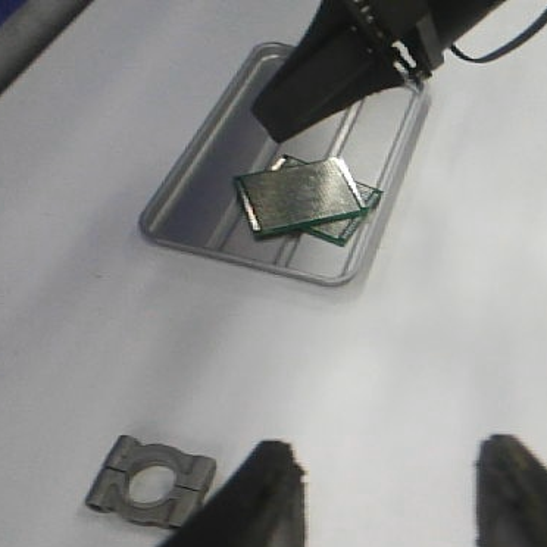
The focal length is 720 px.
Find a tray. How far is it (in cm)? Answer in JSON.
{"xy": [193, 213], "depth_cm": 48.4}
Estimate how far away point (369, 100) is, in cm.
57.6
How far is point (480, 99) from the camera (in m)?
0.59
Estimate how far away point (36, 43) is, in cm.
58.6
